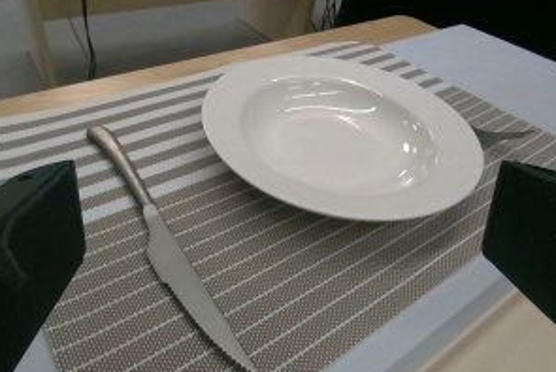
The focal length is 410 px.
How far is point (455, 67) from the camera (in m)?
0.493
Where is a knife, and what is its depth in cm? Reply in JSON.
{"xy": [176, 274], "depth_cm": 23.6}
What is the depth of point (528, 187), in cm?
8.3
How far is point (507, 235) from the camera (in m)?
0.089
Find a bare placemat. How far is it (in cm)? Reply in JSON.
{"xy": [313, 276], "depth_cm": 24.7}
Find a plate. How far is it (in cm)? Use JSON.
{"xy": [338, 136], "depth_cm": 35.0}
